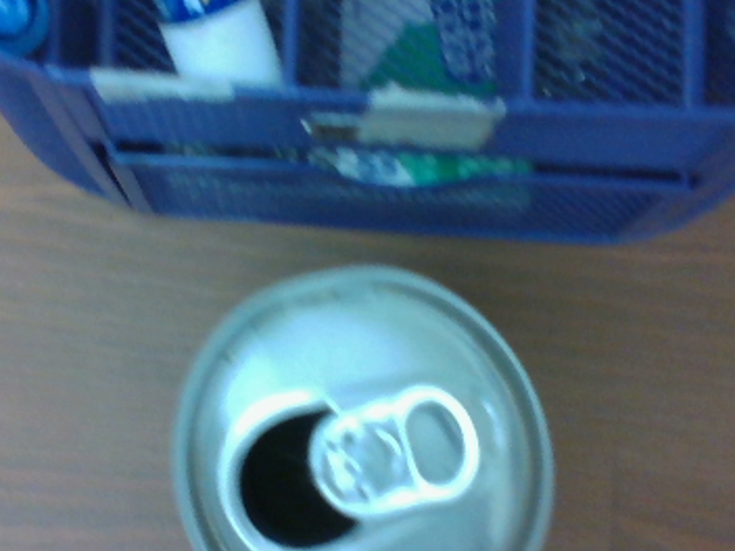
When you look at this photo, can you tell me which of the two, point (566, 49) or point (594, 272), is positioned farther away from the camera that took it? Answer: I think point (594, 272).
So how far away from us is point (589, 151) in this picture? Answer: Its depth is about 10.1 inches.
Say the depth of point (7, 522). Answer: It's 12.7 inches away.
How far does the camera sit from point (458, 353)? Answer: Depth: 7.3 inches.
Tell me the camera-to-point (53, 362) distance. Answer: About 12.9 inches.
